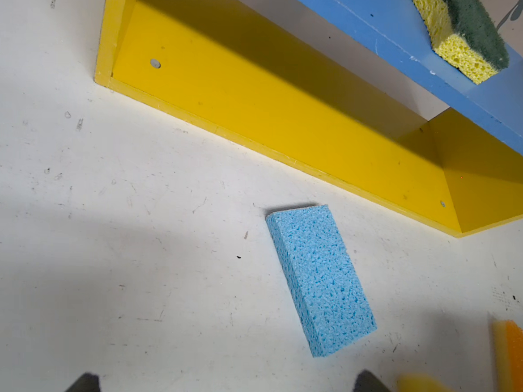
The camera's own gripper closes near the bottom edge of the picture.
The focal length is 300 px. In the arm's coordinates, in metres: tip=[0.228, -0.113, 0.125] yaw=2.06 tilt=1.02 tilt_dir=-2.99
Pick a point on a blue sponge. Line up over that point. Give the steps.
Blue sponge: at (332, 305)
Where the gripper would land: (136, 380)
Gap right in the picture ≈ 0.160 m
Gap up in the picture ≈ 0.054 m
Picture right, in the arm's axes = (cos(yaw), sin(yaw)) = (cos(2.06), sin(2.06)) = (-0.470, 0.883)
Picture up, in the arm's axes = (-sin(yaw), cos(yaw)) = (-0.883, -0.470)
Move = gap right * picture right + gap up * picture up = 0.160 * (-0.470, 0.883) + 0.054 * (-0.883, -0.470) = (-0.123, 0.116) m
Goal = tip + move = (0.228, -0.113) + (-0.123, 0.116) = (0.105, 0.003) m
Length of the move = sqrt((-0.123)^2 + 0.116^2) = 0.169 m
Lined up already (within 0.02 m)? 0.169 >= 0.02, so no
